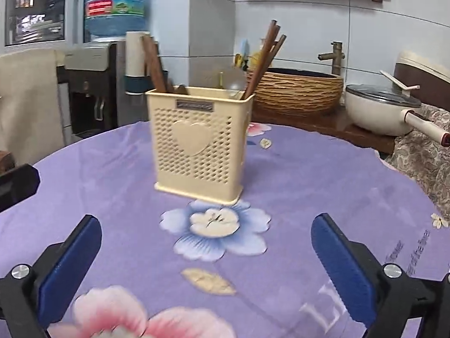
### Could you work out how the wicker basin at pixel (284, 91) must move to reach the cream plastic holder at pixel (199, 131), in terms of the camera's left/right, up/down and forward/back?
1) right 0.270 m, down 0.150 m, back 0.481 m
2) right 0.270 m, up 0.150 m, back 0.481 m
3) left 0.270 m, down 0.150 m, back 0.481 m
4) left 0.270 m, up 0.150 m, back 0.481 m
3) left 0.270 m, down 0.150 m, back 0.481 m

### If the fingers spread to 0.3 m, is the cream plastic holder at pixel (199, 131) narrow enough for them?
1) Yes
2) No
1) Yes

